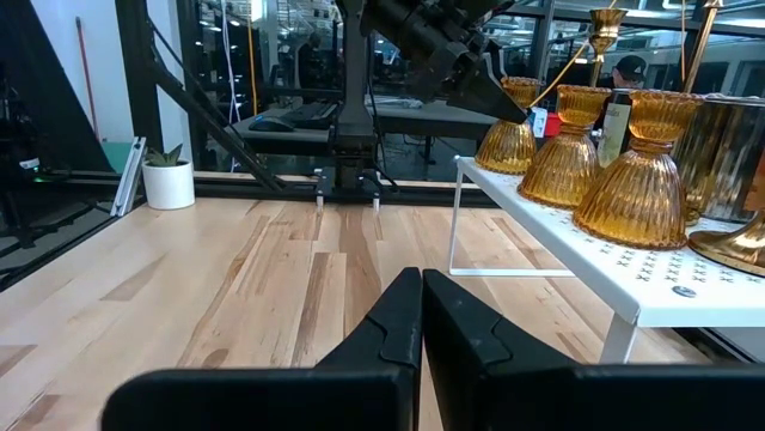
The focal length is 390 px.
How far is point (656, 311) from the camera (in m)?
0.17
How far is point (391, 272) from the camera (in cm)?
50.5
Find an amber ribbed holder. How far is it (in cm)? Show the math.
Pixel: (630, 211)
Endpoints: (627, 244), (645, 92)
Size in the image = sqrt((645 - 627)^2 + (244 - 92)^2) = 153 px
Real size: about 9.1 cm
Depth = focal length * real size / size in the image = 390 * 9.1 / 153 = 23.2 cm
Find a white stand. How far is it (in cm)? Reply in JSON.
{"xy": [532, 273], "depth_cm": 52.4}
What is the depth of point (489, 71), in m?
0.37
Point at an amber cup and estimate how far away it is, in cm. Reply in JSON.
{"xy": [508, 145], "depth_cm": 39.1}
